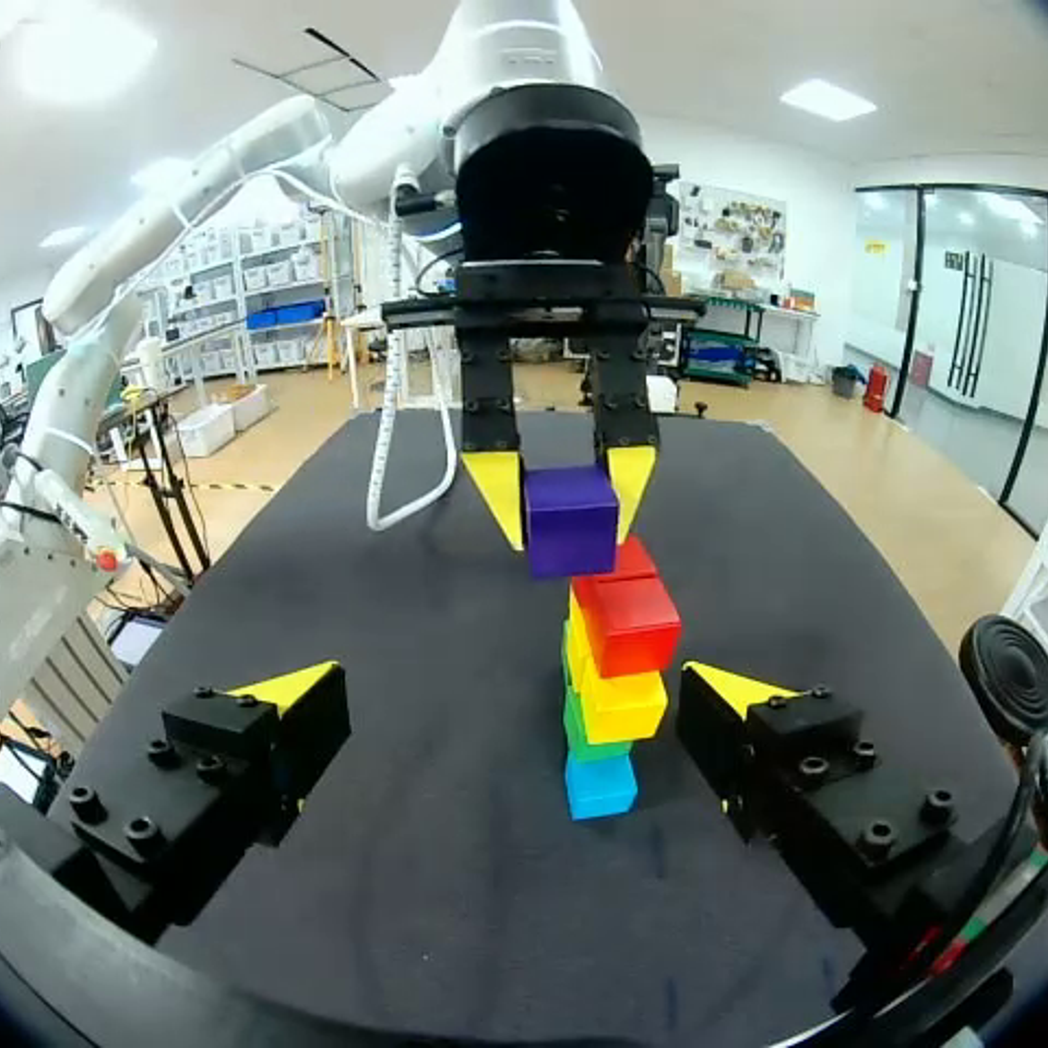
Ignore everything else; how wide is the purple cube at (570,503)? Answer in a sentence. The width of the purple cube at (570,503) is 0.030 m.
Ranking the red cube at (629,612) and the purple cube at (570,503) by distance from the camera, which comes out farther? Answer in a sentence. Comparing how far the red cube at (629,612) and the purple cube at (570,503) are from the camera, the farther is the red cube.
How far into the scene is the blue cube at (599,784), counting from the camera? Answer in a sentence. Judging by eye, the blue cube at (599,784) is 0.193 m from the camera.
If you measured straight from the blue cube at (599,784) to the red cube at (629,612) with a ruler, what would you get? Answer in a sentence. The direct distance between the blue cube at (599,784) and the red cube at (629,612) works out to 0.095 m.
